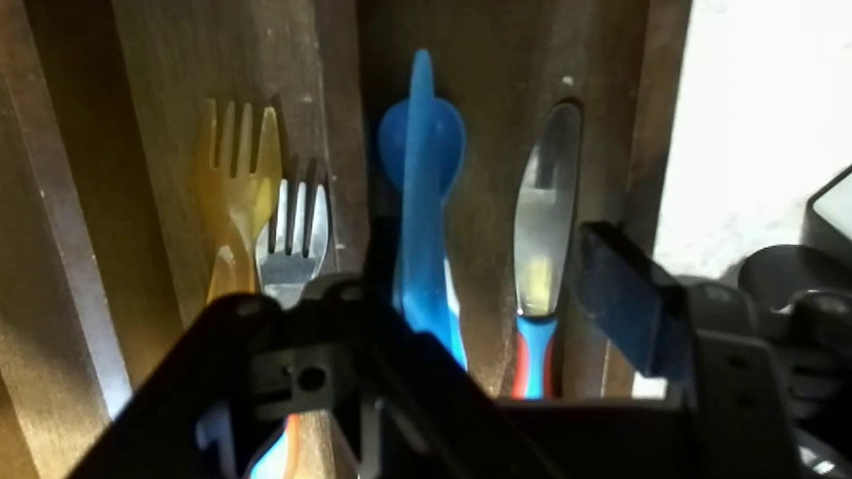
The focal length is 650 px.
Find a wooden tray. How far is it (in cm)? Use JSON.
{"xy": [18, 61], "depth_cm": 14.5}
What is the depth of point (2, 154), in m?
0.199
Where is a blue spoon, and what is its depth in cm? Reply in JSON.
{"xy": [420, 125], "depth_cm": 17.3}
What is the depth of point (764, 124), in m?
0.922
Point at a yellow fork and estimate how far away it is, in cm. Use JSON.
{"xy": [234, 179], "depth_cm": 19.6}
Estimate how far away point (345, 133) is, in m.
0.149
